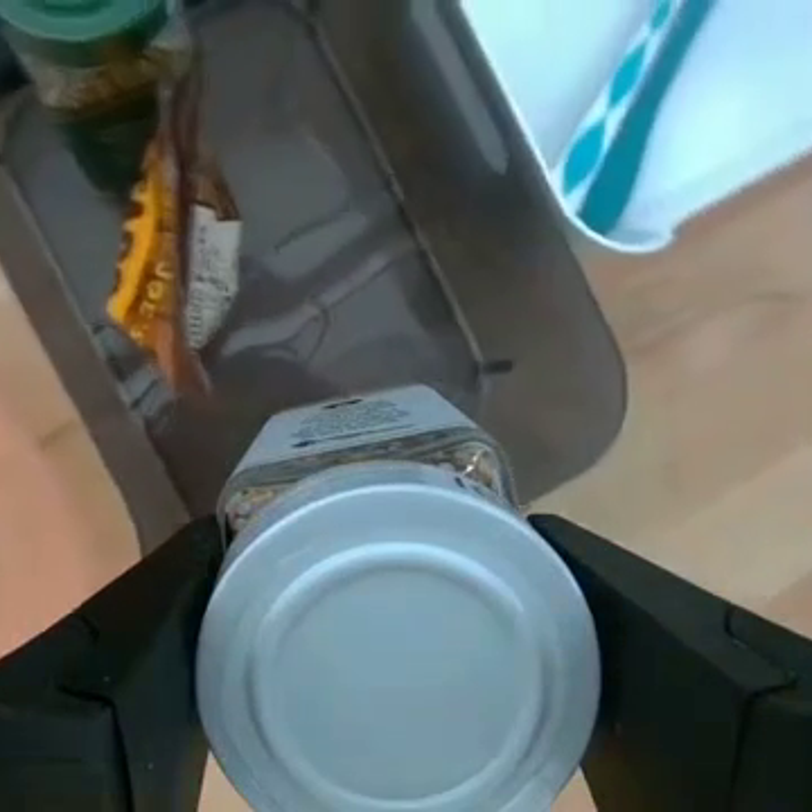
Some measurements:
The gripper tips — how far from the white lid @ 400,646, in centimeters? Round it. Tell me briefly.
The Euclidean distance from the gripper fingertips to the white lid @ 400,646 is 4 centimeters.
